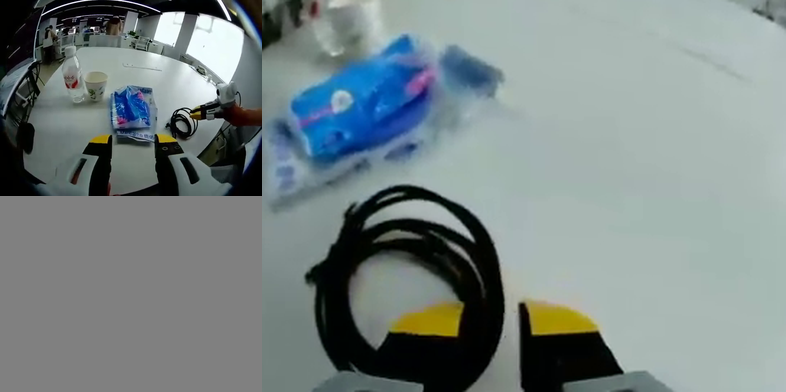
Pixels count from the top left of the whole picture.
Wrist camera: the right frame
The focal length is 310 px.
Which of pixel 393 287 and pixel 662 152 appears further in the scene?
pixel 662 152

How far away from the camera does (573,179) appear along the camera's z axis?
209mm

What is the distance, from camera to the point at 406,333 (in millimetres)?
79

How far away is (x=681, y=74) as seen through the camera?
307 millimetres

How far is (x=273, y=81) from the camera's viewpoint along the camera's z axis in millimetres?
292

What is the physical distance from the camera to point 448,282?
0.533 ft

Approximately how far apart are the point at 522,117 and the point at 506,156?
46mm

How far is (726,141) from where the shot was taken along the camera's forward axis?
241 millimetres

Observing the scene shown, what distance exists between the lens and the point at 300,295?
0.473ft

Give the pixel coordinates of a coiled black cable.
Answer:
(408, 248)

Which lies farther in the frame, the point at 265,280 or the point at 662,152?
the point at 662,152

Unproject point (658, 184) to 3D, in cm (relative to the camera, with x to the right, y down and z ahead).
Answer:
(9.8, -0.6, 20.8)

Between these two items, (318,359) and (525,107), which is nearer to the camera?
(318,359)

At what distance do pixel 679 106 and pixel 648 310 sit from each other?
0.207m

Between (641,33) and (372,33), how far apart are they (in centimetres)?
35.6

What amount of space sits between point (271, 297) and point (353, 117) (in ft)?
0.507

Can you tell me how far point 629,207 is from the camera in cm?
19.6

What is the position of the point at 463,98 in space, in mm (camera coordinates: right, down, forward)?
(-48, -79, 235)
